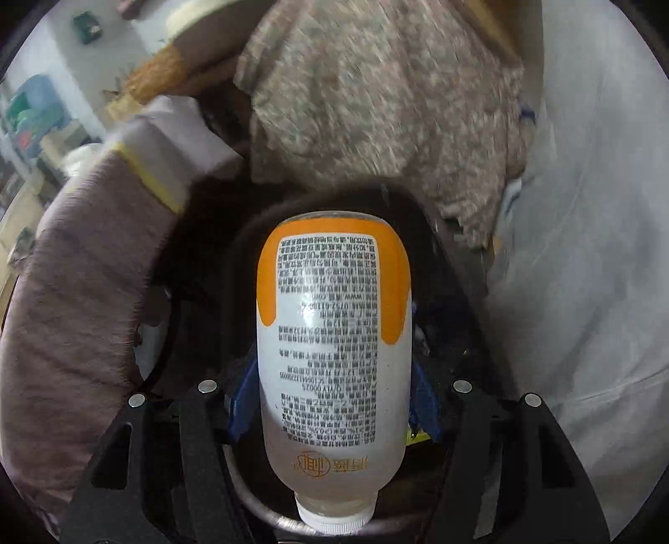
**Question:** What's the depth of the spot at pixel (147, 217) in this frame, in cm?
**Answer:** It's about 16.1 centimetres away.

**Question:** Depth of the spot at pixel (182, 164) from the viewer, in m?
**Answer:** Close to 0.204 metres.

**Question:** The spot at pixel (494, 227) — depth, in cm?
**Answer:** About 54.9 centimetres from the camera.

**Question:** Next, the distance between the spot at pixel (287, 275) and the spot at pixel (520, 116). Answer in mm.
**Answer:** I'd say 592 millimetres.

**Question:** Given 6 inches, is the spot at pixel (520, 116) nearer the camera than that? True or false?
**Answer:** False

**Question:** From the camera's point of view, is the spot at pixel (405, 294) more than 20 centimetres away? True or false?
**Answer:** False

